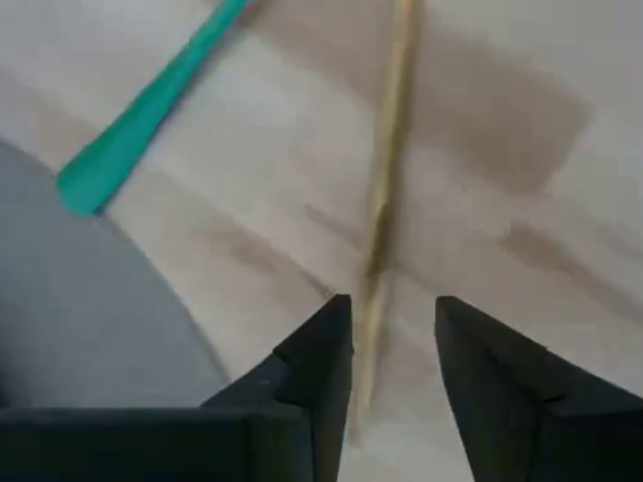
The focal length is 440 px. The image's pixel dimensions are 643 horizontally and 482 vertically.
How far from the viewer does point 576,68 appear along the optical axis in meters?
0.116

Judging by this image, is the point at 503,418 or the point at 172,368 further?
the point at 172,368

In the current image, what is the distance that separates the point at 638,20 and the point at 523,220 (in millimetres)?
61

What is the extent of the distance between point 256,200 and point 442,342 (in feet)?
0.277

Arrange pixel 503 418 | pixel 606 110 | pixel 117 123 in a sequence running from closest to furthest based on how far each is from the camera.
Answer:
pixel 503 418, pixel 606 110, pixel 117 123

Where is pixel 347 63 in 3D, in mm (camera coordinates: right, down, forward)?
(8, -56, 136)

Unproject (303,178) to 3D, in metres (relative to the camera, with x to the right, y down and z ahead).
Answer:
(-0.006, -0.021, 0.147)

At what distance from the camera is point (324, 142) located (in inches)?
5.63

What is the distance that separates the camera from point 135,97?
16.1 cm

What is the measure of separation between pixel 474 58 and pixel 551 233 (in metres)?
0.057

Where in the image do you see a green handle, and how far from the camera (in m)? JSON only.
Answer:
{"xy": [148, 107], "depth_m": 0.161}

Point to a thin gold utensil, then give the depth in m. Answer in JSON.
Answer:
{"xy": [387, 176], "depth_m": 0.138}

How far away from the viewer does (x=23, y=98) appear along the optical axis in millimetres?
177

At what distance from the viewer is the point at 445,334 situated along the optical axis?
9.4cm

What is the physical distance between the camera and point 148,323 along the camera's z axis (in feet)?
0.585

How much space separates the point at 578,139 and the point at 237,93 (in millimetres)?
108

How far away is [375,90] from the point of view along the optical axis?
0.443ft

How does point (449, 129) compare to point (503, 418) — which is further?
point (449, 129)

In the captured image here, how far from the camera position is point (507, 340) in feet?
0.248
